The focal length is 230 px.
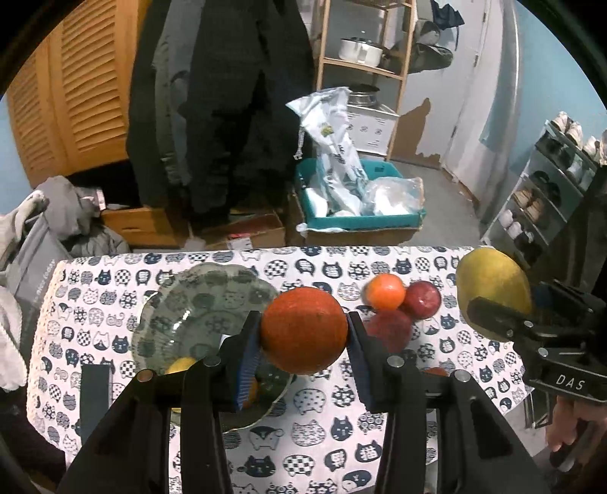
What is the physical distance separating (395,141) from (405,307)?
159.1 centimetres

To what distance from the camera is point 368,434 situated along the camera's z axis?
24.1 cm

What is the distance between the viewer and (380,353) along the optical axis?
0.082m

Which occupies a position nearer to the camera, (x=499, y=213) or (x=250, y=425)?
(x=250, y=425)

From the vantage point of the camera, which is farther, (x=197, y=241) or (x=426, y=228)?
(x=426, y=228)

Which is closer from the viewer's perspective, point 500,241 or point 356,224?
point 356,224

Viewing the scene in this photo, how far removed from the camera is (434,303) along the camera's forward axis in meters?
0.340

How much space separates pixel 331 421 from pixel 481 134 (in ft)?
6.472

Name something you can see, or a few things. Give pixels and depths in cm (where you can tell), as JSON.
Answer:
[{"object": "mango", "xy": [493, 281], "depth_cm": 11.8}, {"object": "green glass plate", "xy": [197, 304]}, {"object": "shoe rack", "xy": [549, 182]}, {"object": "orange-red round fruit", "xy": [303, 330], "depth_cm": 9.7}]

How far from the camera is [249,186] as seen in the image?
2.138 ft

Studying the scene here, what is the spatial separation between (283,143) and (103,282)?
0.532 m

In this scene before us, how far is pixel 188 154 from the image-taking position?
1.503 ft

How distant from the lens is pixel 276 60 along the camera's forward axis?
1.310 ft

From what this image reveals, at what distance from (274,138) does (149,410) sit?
1.964 feet

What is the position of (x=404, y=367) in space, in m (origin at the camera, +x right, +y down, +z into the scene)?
(0.037, 0.040, 0.071)

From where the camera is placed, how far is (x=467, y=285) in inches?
5.36

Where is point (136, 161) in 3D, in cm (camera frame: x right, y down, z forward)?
(-44.2, -25.3, 46.8)

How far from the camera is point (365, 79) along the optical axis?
78.0 cm
